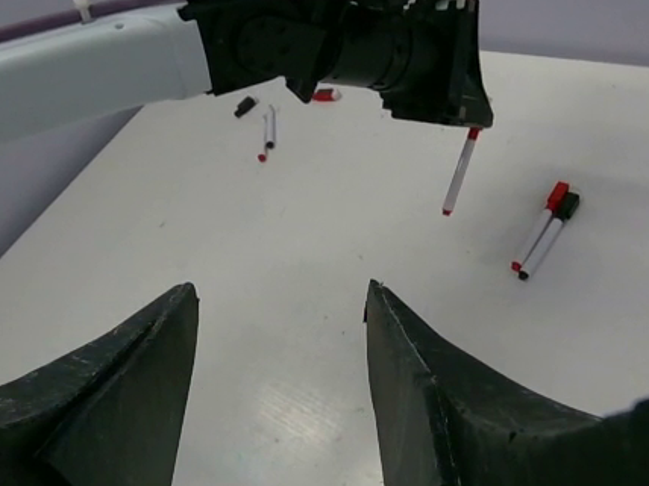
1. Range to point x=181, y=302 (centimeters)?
12.8 cm
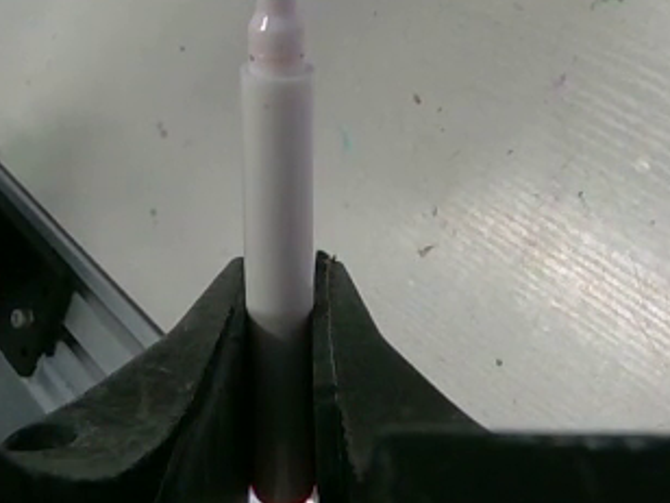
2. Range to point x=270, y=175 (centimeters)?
10.7 cm
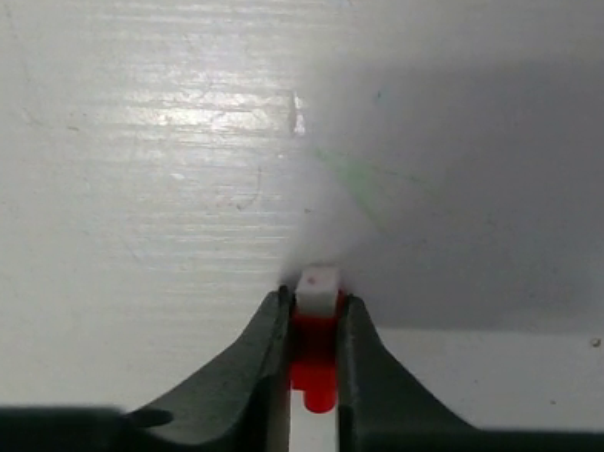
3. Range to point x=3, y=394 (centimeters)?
19.0 cm
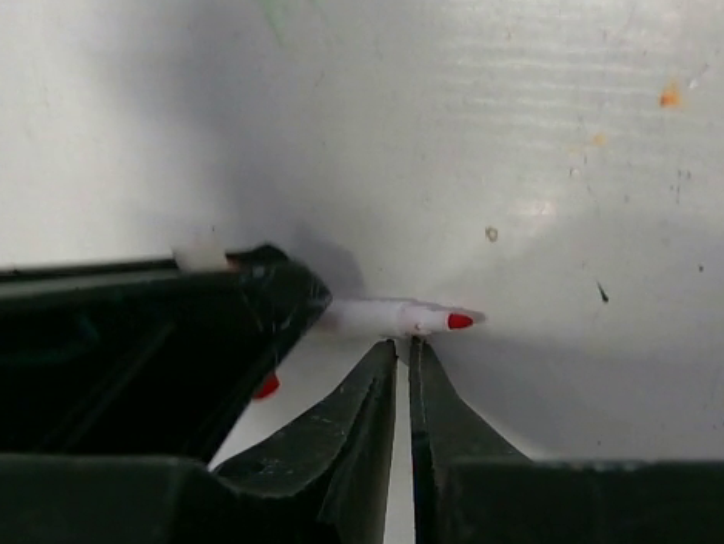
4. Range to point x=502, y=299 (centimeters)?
13.0 cm
